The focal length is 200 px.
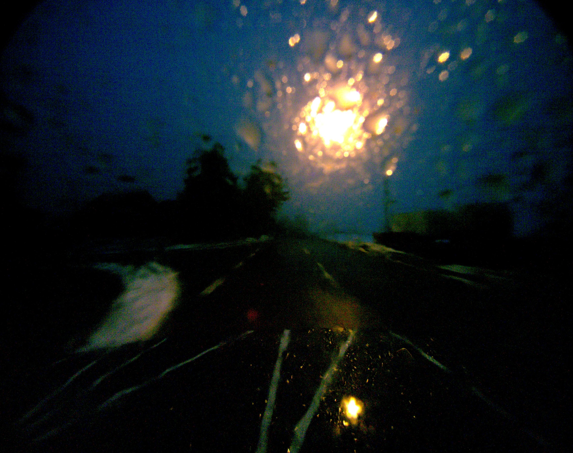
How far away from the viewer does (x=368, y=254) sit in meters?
11.3

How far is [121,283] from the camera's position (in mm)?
6569

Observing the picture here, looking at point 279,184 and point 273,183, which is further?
point 279,184

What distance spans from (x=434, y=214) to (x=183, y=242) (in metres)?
22.5

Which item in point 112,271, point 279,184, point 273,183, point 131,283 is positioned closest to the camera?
point 131,283

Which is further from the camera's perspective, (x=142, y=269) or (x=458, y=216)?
(x=458, y=216)

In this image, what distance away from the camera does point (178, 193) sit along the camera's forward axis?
26037mm

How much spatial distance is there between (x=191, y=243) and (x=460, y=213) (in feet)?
76.7

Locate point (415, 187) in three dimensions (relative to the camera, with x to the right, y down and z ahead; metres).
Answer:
(0.84, -0.28, 1.33)

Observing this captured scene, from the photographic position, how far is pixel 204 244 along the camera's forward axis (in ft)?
69.6

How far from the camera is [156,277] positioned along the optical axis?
6.66 metres

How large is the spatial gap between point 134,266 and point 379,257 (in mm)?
12235

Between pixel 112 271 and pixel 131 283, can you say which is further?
pixel 112 271

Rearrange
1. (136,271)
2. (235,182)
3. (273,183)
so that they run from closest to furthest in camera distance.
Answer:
(136,271)
(235,182)
(273,183)

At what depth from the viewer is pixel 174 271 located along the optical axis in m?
8.23

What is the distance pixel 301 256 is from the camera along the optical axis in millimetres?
10819

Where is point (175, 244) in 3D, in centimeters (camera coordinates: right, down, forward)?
(-1137, 159, 2034)

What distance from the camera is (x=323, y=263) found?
28.0 feet

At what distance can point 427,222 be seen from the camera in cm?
1409

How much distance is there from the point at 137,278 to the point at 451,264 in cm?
1522

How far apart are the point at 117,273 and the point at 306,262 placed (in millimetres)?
7637

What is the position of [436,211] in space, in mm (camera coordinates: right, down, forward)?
(10544, -1208, 14253)

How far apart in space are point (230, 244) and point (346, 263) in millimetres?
15894
